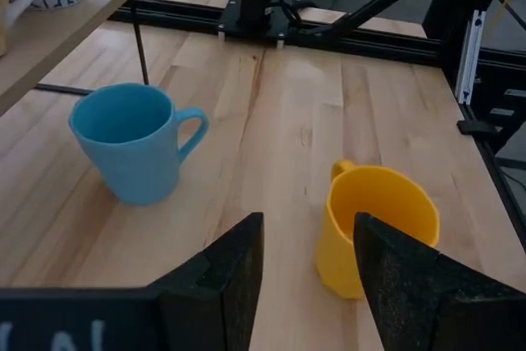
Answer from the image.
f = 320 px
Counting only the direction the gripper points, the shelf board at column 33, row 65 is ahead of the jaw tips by 15.5cm.
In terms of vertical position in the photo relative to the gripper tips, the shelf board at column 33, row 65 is further up.
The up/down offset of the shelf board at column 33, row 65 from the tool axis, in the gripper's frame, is 5.0cm up.
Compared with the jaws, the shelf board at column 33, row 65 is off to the left.
